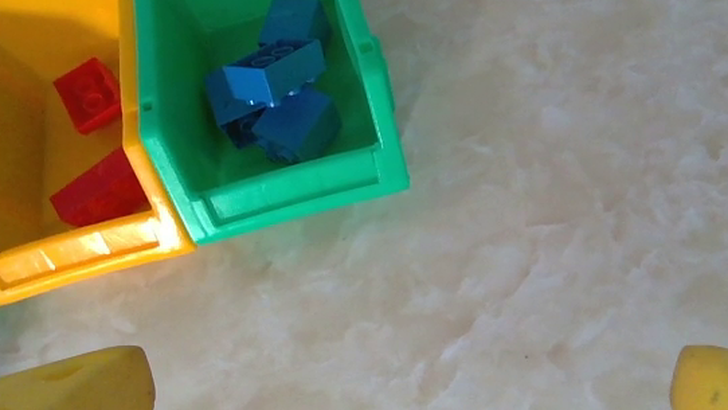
Question: Tapping the orange bin near (x=50, y=20) on its left edge sends it which way, toward the centre or away from the centre of the image?
Answer: toward the centre

Question: If the camera swivels sideways, in which direction, left or right, does the orange bin near (x=50, y=20) get centred before it is lost?
Answer: left

Question: Suppose a coordinate system puts the red lego near (x=89, y=90) at a lower x than the small blue brick near (x=297, y=16). Toward which image side, left or right, does x increase?
Answer: right

Question: Turn this photo upside down. Is the gripper then to the right or left of the red lego near (x=89, y=90)?
Answer: left

Question: If objects in the photo were listed from top to bottom, which of the small blue brick near (x=297, y=16) or the red lego near (x=89, y=90) would come later?
Answer: the red lego

